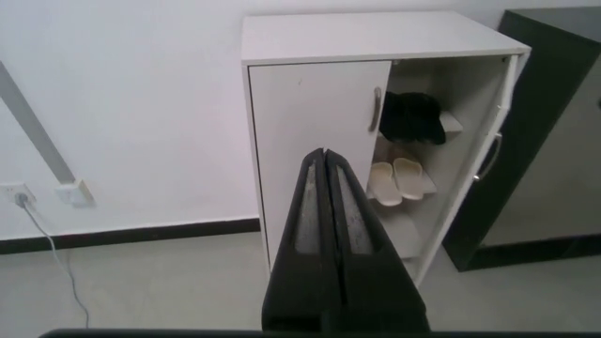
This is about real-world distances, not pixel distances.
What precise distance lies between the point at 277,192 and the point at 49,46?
58.0 centimetres

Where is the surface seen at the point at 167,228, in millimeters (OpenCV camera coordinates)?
(-456, 195, 1049)

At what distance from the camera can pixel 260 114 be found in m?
0.508

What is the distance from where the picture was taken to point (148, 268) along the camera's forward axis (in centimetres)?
100.9

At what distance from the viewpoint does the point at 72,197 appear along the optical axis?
896mm

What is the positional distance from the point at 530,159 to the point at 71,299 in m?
1.320

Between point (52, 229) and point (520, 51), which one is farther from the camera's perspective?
point (52, 229)

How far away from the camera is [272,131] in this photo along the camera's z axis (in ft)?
1.763

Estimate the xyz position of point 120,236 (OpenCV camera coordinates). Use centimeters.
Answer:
(-61.5, 22.0, 104.2)

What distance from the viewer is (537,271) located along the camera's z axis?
1.039 m

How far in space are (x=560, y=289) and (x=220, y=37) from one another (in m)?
1.278

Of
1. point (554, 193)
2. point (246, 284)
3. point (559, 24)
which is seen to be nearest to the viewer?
point (559, 24)

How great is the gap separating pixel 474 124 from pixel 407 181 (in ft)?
0.773

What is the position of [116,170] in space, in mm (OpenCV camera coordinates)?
(-528, -4, 878)

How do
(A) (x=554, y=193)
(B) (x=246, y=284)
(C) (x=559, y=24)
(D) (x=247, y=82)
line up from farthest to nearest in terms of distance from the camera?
(B) (x=246, y=284)
(A) (x=554, y=193)
(C) (x=559, y=24)
(D) (x=247, y=82)

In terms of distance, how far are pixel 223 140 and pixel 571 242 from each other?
1.173 metres

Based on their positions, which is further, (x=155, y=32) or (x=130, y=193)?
(x=130, y=193)

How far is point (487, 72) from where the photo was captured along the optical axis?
0.599 m

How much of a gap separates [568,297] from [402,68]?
0.922 m

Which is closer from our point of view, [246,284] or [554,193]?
[554,193]

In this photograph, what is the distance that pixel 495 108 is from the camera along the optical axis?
23.16 inches

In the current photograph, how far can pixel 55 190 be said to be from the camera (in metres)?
0.867

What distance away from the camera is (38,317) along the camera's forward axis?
0.898 meters
